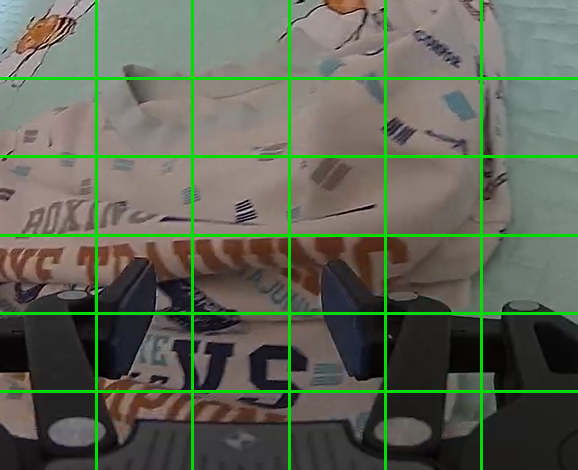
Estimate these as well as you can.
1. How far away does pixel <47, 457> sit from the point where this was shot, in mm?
roughly 55 millimetres
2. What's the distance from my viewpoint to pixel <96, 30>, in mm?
roughly 471 millimetres
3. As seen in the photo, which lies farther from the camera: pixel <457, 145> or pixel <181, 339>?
pixel <181, 339>
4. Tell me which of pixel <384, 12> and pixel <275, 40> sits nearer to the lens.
pixel <384, 12>
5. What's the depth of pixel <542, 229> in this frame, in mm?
roughly 196 millimetres
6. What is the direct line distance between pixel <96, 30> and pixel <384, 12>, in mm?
roughly 328 millimetres
